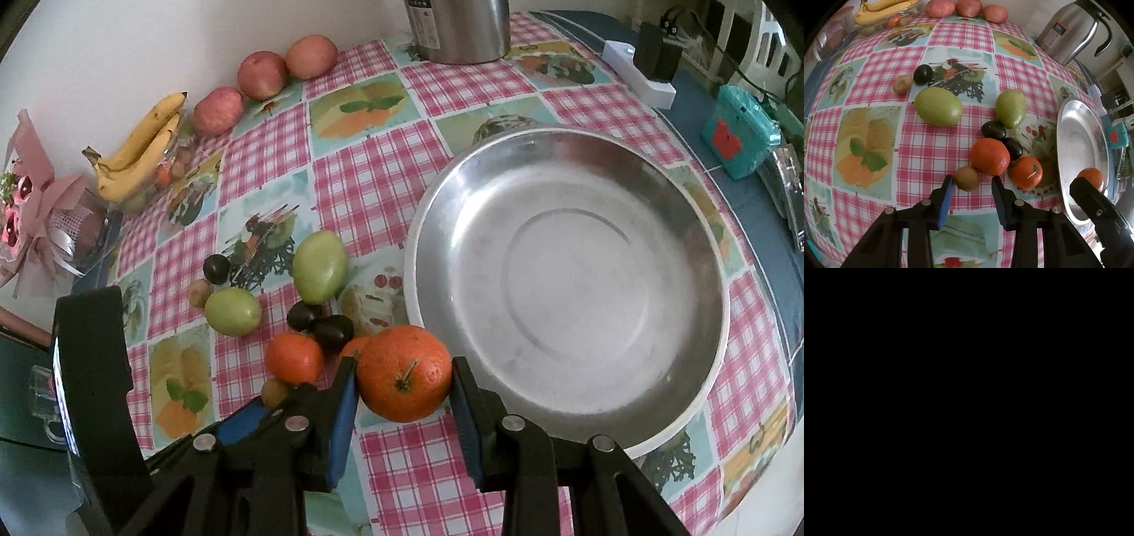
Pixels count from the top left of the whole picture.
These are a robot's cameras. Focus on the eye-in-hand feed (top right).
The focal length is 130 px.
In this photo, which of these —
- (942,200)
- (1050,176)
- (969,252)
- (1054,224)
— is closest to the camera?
(1054,224)

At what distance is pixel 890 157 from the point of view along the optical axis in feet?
0.404

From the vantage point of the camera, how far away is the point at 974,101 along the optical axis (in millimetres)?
158

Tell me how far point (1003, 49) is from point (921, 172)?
0.262 meters

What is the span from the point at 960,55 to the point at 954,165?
0.579 feet

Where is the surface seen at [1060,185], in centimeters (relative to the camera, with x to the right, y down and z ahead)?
(10.9, 4.9, 12.0)

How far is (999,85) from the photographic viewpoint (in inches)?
6.77

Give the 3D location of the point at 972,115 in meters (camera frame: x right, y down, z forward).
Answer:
(0.001, -0.037, 0.153)

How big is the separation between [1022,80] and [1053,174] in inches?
6.37

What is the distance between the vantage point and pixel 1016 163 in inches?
5.19

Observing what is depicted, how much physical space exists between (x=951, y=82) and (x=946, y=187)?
0.137 meters

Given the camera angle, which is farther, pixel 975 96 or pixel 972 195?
pixel 975 96

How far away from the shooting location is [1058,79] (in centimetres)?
21.7

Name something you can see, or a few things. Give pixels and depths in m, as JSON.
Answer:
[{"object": "checked cloth", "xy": [965, 37], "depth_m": 0.186}, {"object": "small brown fruit", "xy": [967, 178], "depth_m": 0.112}]

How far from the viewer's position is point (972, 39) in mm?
187

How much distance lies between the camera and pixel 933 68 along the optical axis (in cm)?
15.8

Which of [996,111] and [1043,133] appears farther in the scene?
[1043,133]

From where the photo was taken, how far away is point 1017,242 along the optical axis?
46 millimetres
